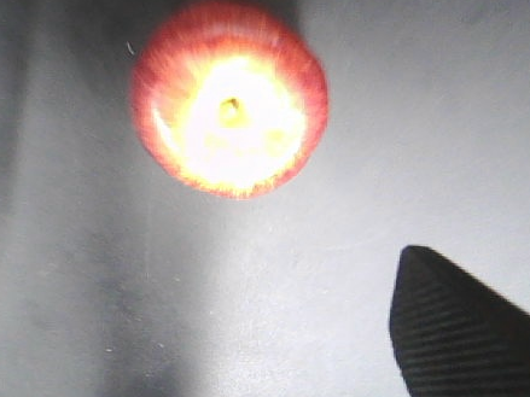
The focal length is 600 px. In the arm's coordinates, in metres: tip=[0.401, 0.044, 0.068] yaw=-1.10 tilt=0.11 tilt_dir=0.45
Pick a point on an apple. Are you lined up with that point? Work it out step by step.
Apple: at (231, 95)
Where the gripper would land: (201, 151)
Error right in the image ≈ 0.010 m
Error up in the image ≈ 0.020 m
Image right, in the arm's axes = (cos(yaw), sin(yaw)) = (cos(-1.10), sin(-1.10)) = (0.454, -0.891)
Image up, in the arm's axes = (-sin(yaw), cos(yaw)) = (0.891, 0.454)
Move = error right * image right + error up * image up = 0.010 * (0.454, -0.891) + 0.020 * (0.891, 0.454) = (0.022, 0.000) m
New position = tip + move = (0.401, 0.044) + (0.022, 0.000) = (0.423, 0.044) m
Length of the move = sqrt(0.022^2 + 0.000^2) = 0.022 m
Lined up (within 0.02 m)? 0.022 >= 0.02, so no
